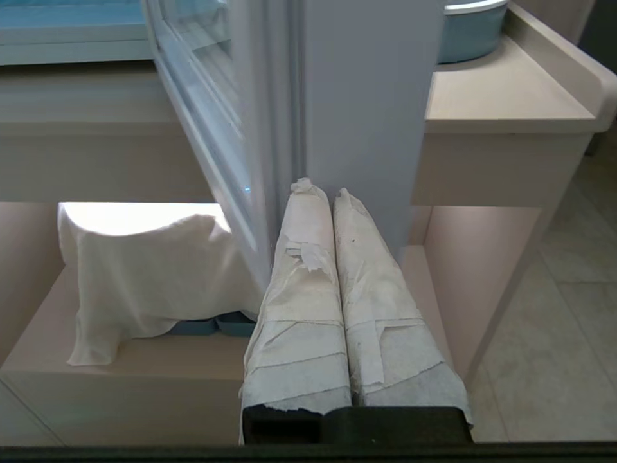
Depth estimate for the spot at pixel x=40, y=325, please.
About 79.8 centimeters from the camera.

Depth estimate for the spot at pixel x=500, y=163, please.
About 41.2 centimeters from the camera.

Depth estimate for the spot at pixel x=5, y=115, please.
About 39.3 centimeters from the camera.

Depth estimate for the spot at pixel x=145, y=29, please.
About 43.5 centimeters from the camera.

Depth estimate for the spot at pixel x=558, y=222, please.
About 156.5 centimeters from the camera.

Depth estimate for the spot at pixel x=5, y=256, please.
About 74.0 centimeters from the camera.

What's the z-distance of the spot at pixel x=497, y=256 from the camera?
Approximately 56.4 centimeters.

